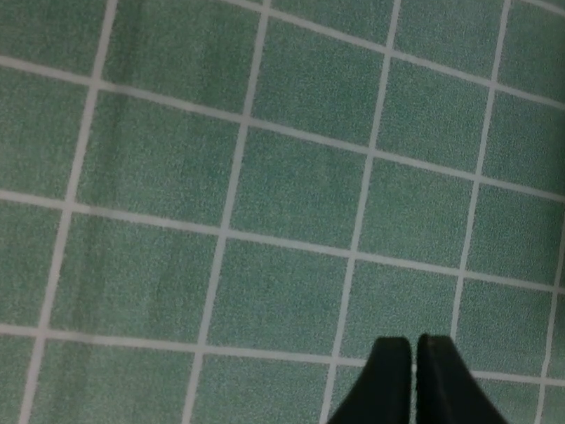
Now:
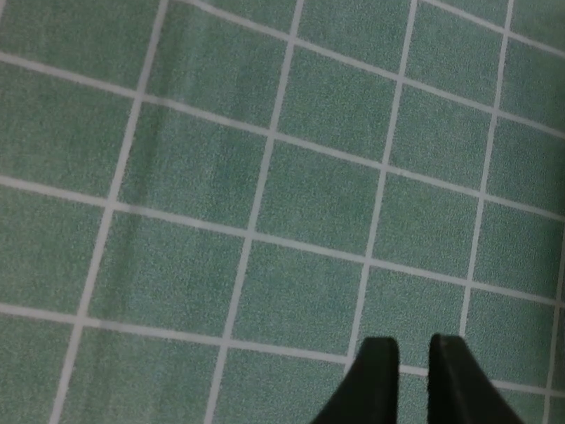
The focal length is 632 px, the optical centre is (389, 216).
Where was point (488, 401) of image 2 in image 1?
on the gripper
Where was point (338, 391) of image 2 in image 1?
on the gripper
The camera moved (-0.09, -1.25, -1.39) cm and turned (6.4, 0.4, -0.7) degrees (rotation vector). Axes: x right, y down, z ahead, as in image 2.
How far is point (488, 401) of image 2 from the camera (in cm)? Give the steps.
In image 1: it moves with the camera, so can't triangulate
Depth ≈ 9.0 cm
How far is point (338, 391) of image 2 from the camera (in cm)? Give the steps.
In image 1: it moves with the camera, so can't triangulate
Depth ≈ 9.3 cm
